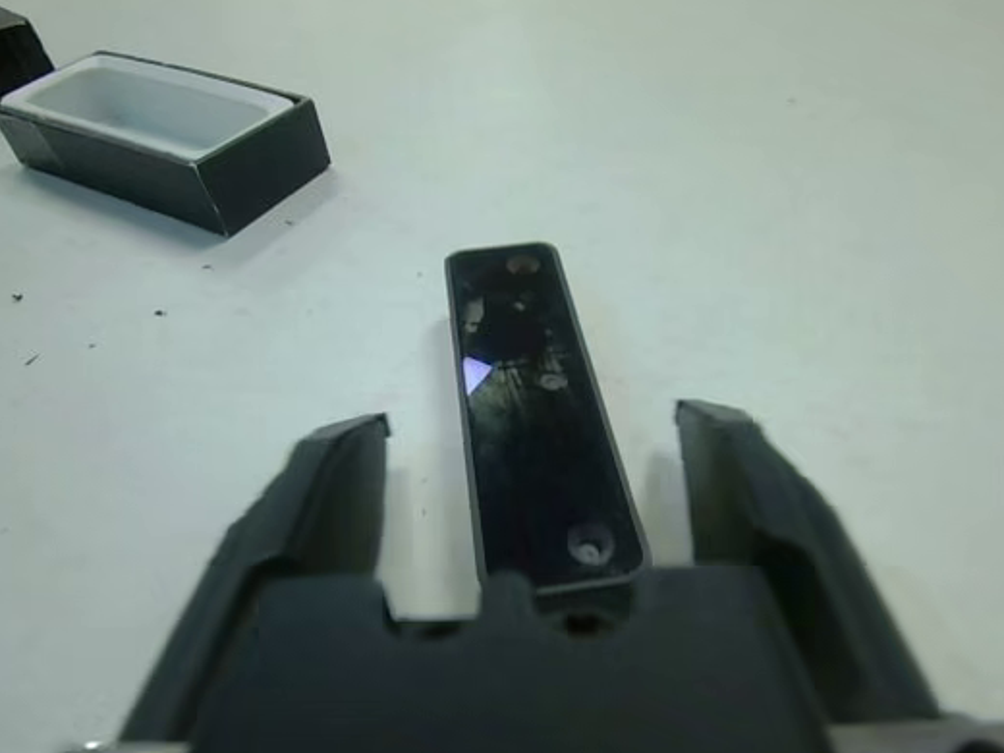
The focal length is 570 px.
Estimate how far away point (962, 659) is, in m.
0.09
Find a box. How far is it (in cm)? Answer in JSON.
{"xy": [141, 159], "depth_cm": 16.4}
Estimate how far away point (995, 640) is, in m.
0.10
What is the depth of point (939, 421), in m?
0.12
